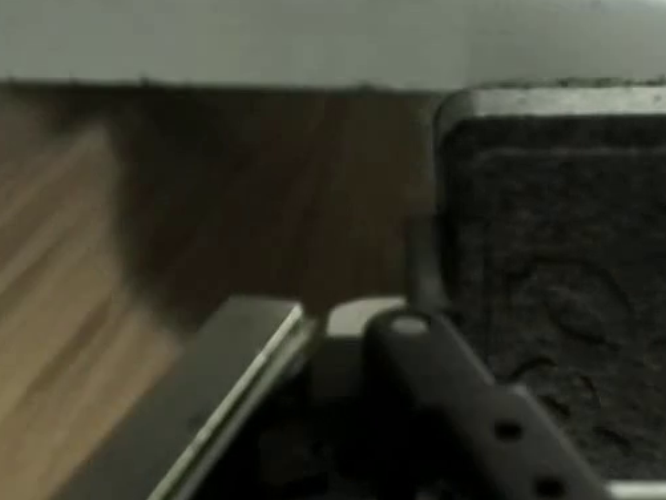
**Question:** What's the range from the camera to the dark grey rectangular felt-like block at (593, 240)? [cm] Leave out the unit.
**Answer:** 15.1

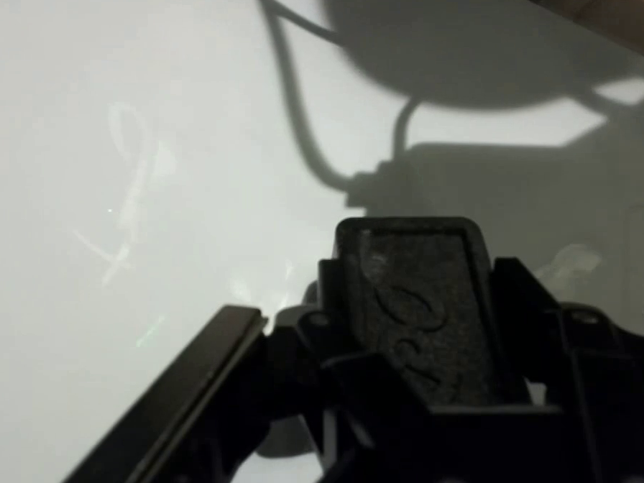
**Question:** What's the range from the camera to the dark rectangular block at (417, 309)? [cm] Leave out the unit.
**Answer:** 15.4

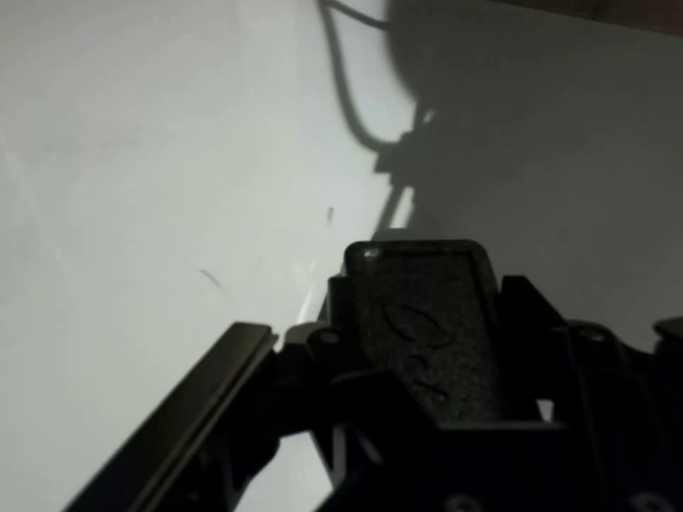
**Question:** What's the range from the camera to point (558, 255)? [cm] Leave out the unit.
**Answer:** 32.2

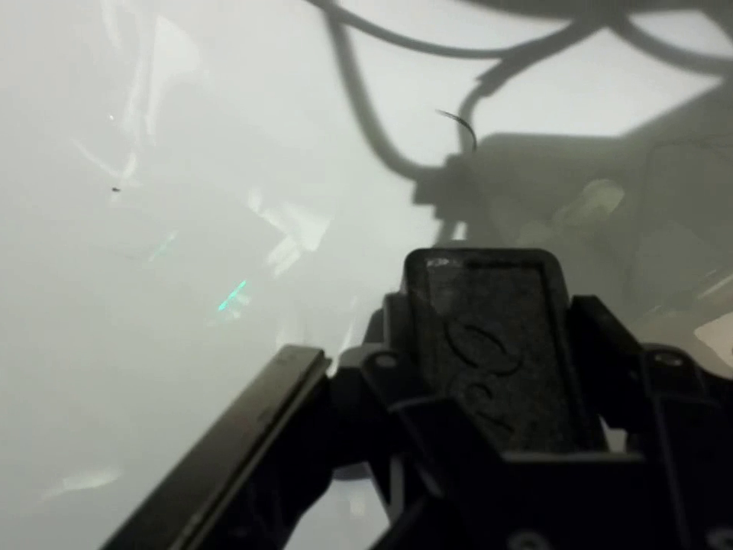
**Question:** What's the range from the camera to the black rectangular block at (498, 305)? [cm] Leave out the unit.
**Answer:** 15.9

